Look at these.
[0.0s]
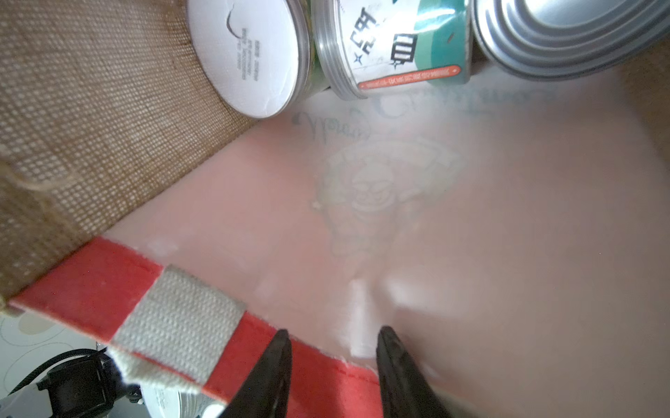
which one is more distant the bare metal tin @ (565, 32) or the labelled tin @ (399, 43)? the labelled tin
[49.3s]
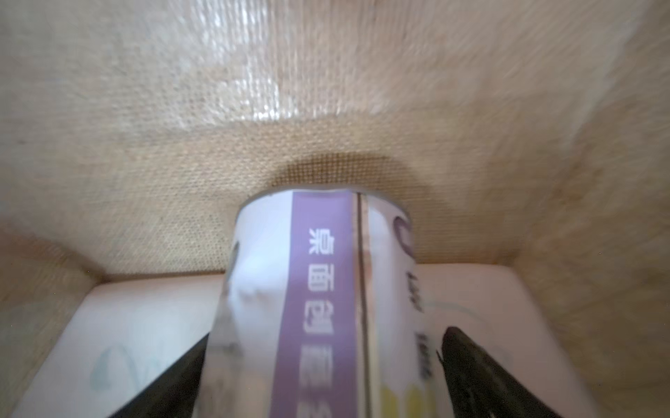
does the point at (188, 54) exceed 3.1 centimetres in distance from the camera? yes
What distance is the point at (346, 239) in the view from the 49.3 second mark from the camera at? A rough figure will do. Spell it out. eight centimetres
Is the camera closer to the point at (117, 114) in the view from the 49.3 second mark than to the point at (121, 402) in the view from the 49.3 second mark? yes
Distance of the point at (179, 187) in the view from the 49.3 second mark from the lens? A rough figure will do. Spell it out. nine centimetres
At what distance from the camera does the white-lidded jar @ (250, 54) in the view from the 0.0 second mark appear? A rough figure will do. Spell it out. thirteen centimetres
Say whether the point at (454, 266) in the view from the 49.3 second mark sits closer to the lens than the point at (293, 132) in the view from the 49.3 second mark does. no
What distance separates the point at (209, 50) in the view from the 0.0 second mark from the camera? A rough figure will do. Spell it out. fourteen centimetres
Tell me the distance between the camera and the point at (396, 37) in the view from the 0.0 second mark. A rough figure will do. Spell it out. eleven centimetres
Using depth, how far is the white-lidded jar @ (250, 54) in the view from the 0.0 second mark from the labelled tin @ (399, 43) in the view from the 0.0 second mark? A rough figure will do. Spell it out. eight centimetres
